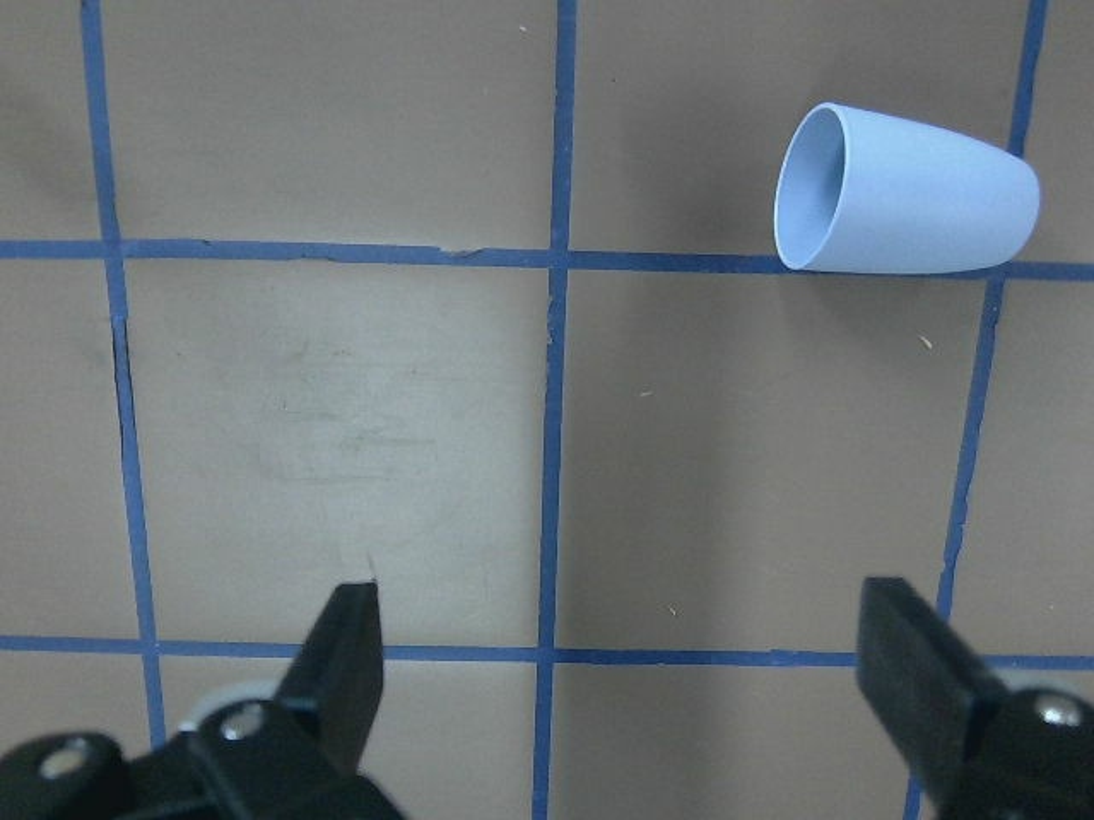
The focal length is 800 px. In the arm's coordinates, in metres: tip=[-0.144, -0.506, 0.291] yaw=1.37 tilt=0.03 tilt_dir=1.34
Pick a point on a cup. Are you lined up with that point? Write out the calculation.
Cup: pixel (882, 195)
Spot straight below the gripper: (577, 369)
Error right in the image ≈ 0.132 m
Error up in the image ≈ 0.087 m
Image right, in the arm's axes = (cos(yaw), sin(yaw)) = (cos(1.37), sin(1.37)) = (0.199, 0.980)
Image up, in the arm's axes = (-sin(yaw), cos(yaw)) = (-0.980, 0.199)
Move = error right × image right + error up × image up = 0.132 × (0.199, 0.980) + 0.087 × (-0.980, 0.199) = (-0.059, 0.147) m
New position = tip + move = (-0.144, -0.506) + (-0.059, 0.147) = (-0.203, -0.359) m
Length of the move = √((-0.059)² + 0.147²) = 0.158 m
Lined up (within 0.02 m)? 0.158 ≥ 0.02, so no
